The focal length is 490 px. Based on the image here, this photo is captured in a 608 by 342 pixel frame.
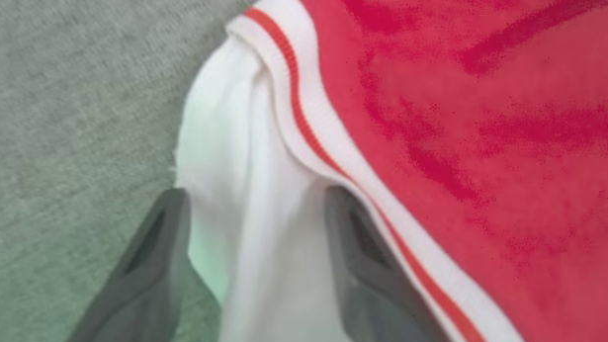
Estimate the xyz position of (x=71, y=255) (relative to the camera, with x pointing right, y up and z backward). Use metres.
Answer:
(-0.058, -0.021, -0.120)

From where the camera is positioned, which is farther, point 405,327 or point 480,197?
point 480,197

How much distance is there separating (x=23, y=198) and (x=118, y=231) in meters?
0.027

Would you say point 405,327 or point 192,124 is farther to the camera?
point 192,124

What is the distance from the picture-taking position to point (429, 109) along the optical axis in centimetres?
11.9

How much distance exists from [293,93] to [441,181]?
40mm

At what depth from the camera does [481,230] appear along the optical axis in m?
0.113

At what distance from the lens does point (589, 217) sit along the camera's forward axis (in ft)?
0.380

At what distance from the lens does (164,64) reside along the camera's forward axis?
129 mm

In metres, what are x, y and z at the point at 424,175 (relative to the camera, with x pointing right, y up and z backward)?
(0.028, -0.001, -0.115)

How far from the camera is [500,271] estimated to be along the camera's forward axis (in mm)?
110

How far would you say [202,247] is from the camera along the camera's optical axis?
0.378 ft

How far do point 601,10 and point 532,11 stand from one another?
1.5cm

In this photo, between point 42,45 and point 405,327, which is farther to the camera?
point 42,45

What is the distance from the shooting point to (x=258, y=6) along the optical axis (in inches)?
4.51

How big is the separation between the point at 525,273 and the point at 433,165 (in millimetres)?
30

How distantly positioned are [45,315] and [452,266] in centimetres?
9.6

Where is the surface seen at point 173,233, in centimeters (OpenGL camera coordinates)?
(-2.4, -1.1, -8.9)

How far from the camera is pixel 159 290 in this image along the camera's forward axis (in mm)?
79

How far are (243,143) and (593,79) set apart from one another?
0.272 feet

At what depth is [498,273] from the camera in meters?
0.110
